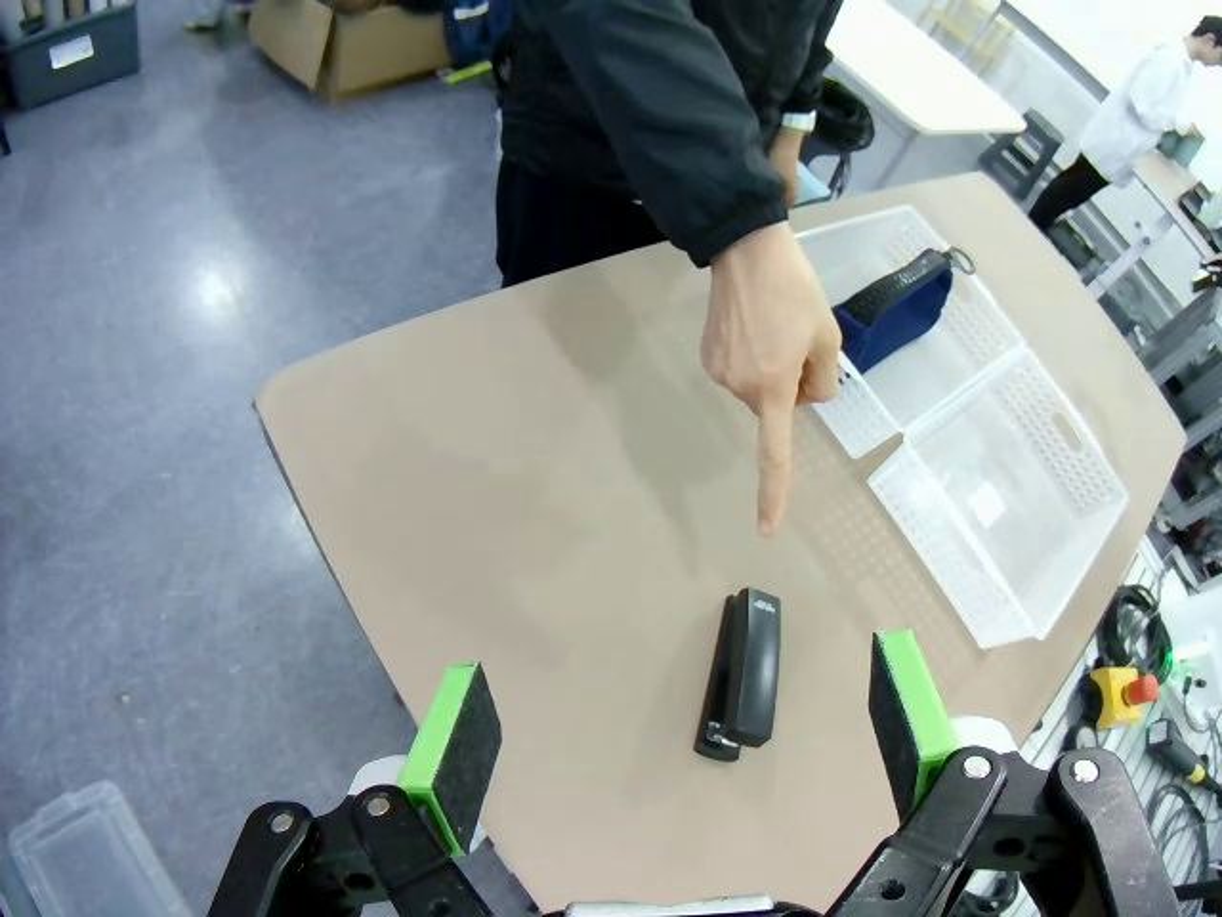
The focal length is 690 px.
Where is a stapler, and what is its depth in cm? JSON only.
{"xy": [743, 669], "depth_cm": 43.5}
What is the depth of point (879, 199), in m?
0.846
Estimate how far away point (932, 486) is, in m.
0.530
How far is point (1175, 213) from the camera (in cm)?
133.7
